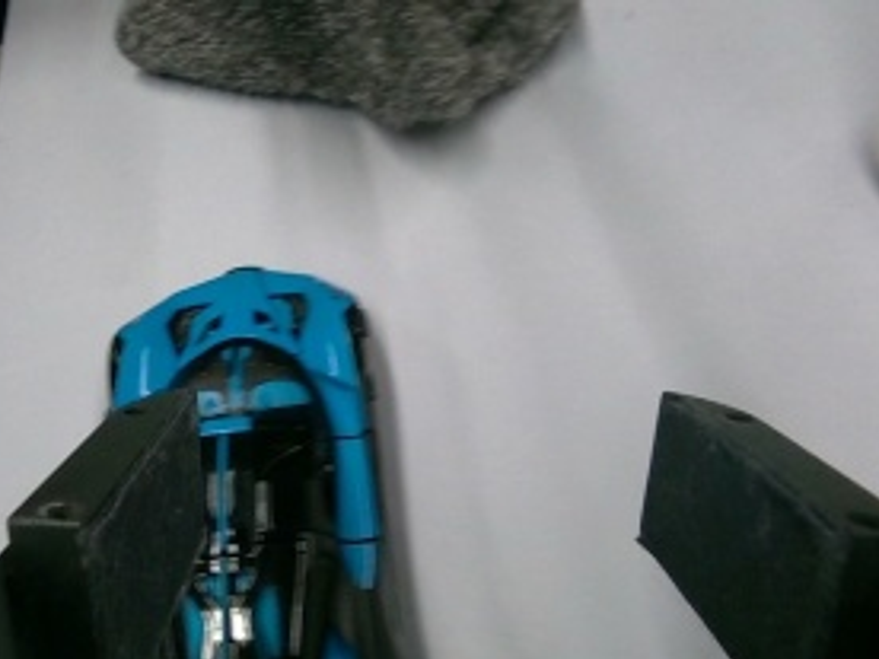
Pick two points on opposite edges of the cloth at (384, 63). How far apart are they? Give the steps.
True size ~ 14.6 cm
Endpoints: (138, 63), (533, 63)
Apparent size = 533 - 138 = 395 px
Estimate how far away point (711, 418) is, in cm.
8.8
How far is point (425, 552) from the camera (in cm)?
16.8
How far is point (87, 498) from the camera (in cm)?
6.9
